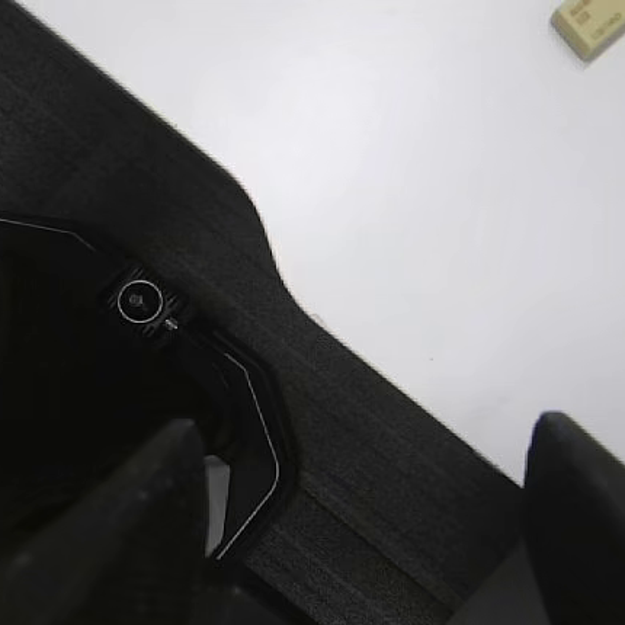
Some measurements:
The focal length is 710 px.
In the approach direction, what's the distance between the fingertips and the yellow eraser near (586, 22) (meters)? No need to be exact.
approximately 0.20m

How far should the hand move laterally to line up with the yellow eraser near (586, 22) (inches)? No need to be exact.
right by 3in

